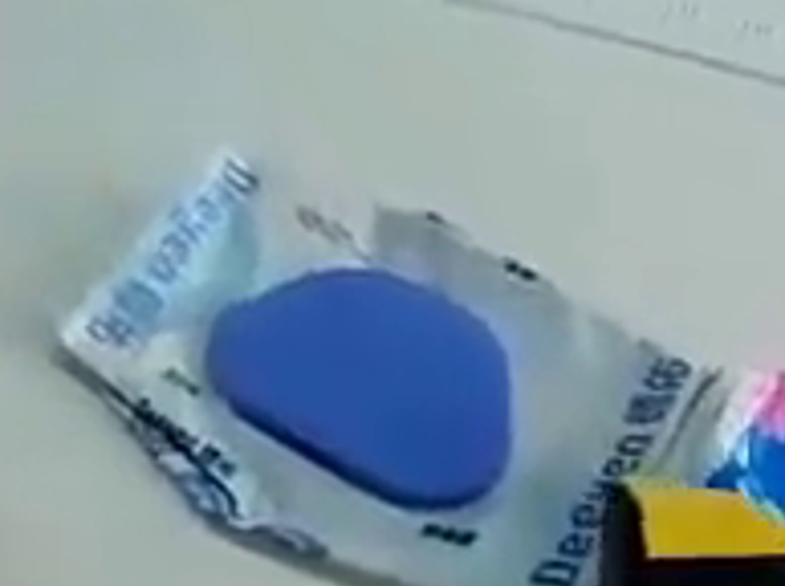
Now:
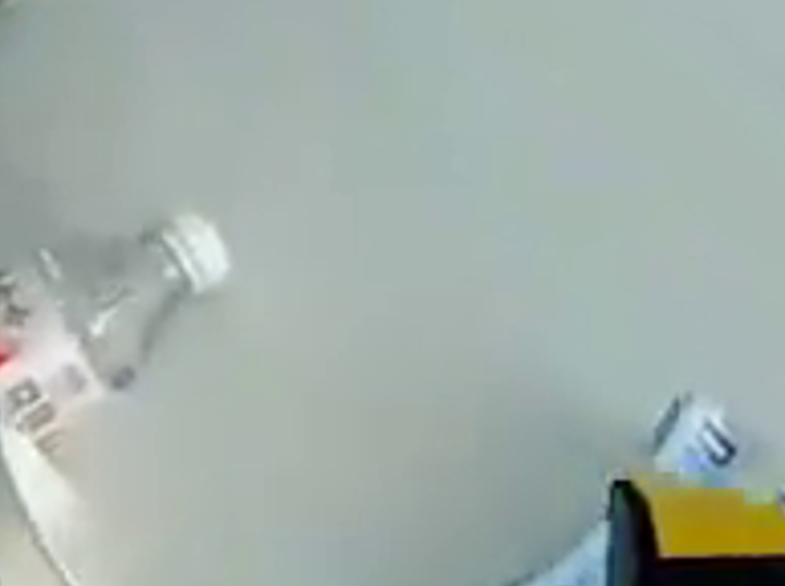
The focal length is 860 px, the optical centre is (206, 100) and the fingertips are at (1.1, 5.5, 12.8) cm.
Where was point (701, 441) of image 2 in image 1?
[226, 176]
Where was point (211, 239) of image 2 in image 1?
out of view
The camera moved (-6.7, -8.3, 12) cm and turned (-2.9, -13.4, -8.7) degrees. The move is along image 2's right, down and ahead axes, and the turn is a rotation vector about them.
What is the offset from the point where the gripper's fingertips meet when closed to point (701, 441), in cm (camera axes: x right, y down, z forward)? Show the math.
Match in image 1: (226, 176)
Lens distortion: too large to triangulate
Estimated depth ≈ 21.2 cm
Right of the camera ≈ 14.9 cm
Down from the camera ≈ 10.2 cm
Offset = (right, down, depth) − fingertips = (14.9, 10.2, 21.2) − (1.1, 5.5, 12.8) = (13.8, 4.7, 8.4) cm
Between the fingers? no
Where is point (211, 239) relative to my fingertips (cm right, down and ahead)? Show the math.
Match in image 1: out of view, so can't triangulate
Estimated depth ≈ 31.6 cm
Right of the camera = (x − centre x) × depth / focal length = (211 − 206) × 31.6 / 860 = 0.2 cm
Down from the camera = (y − centre y) × depth / focal length = (239 − 100) × 31.6 / 860 = 5.1 cm
Offset = (right, down, depth) − fingertips = (0.2, 5.1, 31.6) − (1.1, 5.5, 12.8) = (-0.9, -0.4, 18.8) cm
Between the fingers? no
